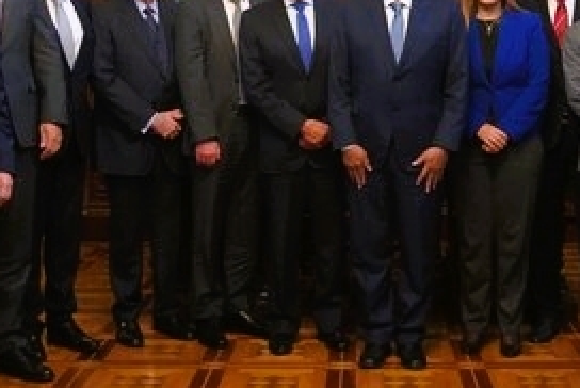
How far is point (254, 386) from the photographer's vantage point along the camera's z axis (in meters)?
3.85

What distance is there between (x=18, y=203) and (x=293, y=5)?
3.93 ft

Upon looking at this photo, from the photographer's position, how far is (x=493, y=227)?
4.22 meters

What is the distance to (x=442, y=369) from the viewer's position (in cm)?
403

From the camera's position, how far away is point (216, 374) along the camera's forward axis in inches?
157

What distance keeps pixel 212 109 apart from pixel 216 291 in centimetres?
66

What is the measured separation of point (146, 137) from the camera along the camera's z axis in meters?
4.28

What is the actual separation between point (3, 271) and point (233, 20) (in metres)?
1.23

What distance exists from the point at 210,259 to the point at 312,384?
28.2 inches

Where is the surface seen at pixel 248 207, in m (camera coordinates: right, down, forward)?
(-0.15, 0.05, 4.38)

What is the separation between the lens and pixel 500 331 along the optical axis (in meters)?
4.30

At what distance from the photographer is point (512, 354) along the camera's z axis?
4.17 meters

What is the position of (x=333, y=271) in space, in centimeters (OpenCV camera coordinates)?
(16, 28, 429)

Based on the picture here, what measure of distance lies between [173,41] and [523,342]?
5.53ft

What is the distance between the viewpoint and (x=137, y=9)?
14.2ft

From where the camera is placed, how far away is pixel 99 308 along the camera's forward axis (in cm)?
503

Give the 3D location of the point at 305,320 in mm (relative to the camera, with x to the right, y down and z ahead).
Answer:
(66, 498, 4748)

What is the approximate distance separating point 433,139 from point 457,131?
0.09 metres
